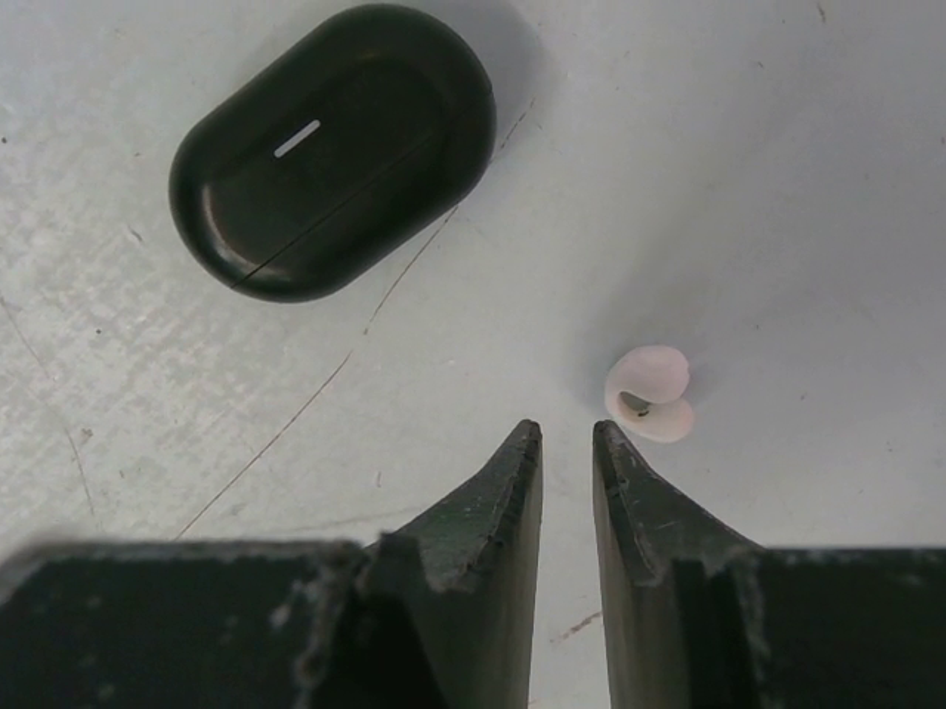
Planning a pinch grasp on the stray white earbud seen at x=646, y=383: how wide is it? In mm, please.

About 21 millimeters across.

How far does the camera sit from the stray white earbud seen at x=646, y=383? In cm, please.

Close to 16.7 centimeters.

